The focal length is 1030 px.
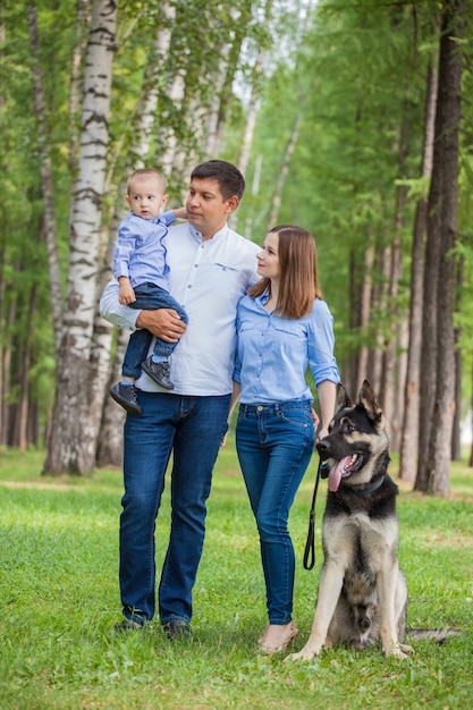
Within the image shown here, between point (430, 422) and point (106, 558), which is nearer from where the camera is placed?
point (106, 558)

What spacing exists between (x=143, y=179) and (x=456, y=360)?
78.6 feet

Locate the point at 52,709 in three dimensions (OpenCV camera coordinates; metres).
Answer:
(-0.84, 1.61, 4.69)

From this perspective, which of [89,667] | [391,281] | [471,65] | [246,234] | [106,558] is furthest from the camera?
[246,234]

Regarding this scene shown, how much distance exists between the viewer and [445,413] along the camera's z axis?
16.5m

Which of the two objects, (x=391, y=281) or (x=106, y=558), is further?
(x=391, y=281)

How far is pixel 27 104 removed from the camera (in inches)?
1004

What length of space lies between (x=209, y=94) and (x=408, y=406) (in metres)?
7.51

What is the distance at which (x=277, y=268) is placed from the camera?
20.1 ft

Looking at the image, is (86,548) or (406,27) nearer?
(86,548)

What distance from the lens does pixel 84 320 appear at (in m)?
16.0

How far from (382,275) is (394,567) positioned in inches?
864

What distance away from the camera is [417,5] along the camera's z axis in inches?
695

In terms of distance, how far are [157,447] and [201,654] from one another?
1.23 m

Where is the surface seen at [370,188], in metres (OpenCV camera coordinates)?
(3.41, -4.24, 26.28)

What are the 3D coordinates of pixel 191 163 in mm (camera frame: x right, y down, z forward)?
(-1077, -4538, 24469)

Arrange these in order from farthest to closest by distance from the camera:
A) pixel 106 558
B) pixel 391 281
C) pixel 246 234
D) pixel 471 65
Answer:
1. pixel 246 234
2. pixel 391 281
3. pixel 471 65
4. pixel 106 558

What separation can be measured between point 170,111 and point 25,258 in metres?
16.0

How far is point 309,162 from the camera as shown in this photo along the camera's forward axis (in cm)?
2933

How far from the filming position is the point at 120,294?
19.9 feet

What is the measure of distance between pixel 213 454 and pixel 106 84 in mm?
10725

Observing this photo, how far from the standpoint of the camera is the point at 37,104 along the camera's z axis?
67.0 ft

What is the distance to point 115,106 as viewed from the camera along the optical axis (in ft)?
77.9
